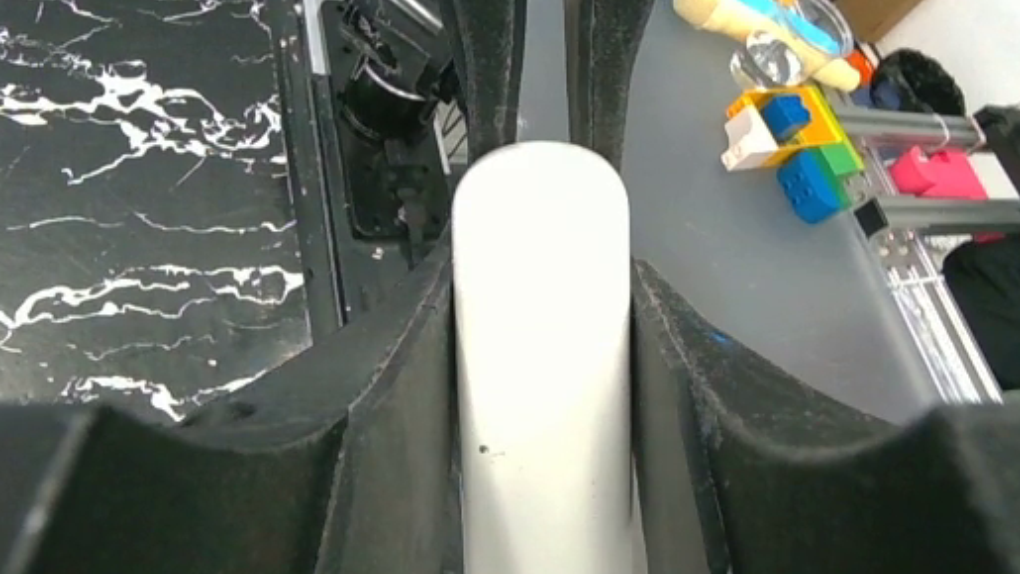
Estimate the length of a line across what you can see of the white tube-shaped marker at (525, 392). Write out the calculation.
True size ≈ 2.7 cm
Opposite edges: (457, 393), (628, 392)
Apparent size = √((628 − 457)² + (393 − 392)²) = 171 px
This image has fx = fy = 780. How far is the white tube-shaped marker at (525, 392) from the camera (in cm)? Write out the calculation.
Distance = focal length × true size / apparent size = 780 × 2.7 / 171 = 12.3 cm
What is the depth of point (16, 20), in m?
0.47
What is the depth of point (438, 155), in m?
0.55
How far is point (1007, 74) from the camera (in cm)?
214.9
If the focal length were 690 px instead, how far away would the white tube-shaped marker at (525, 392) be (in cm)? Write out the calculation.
Distance = focal length × true size / apparent size = 690 × 2.7 / 171 = 10.9 cm
